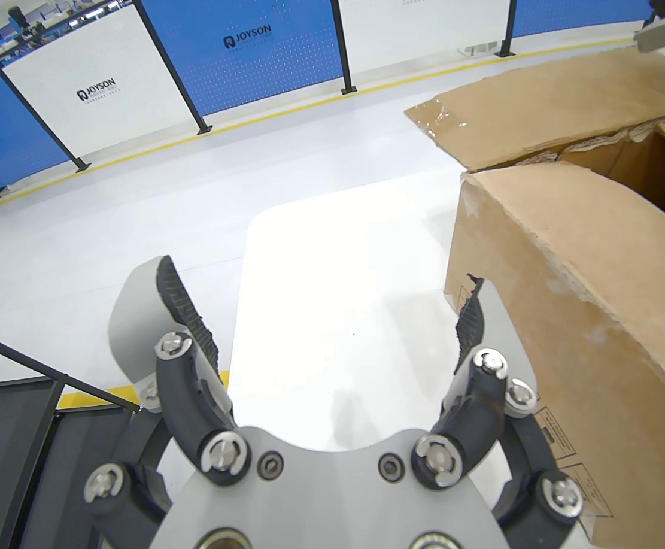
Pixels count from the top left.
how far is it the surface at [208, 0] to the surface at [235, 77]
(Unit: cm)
54.3 centimetres
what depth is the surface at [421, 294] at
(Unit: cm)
34.2 centimetres
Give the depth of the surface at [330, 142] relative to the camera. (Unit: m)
2.014 metres
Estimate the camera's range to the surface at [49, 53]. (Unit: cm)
201.8 centimetres
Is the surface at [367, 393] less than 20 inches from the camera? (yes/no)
Yes
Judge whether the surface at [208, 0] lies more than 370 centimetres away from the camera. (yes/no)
No
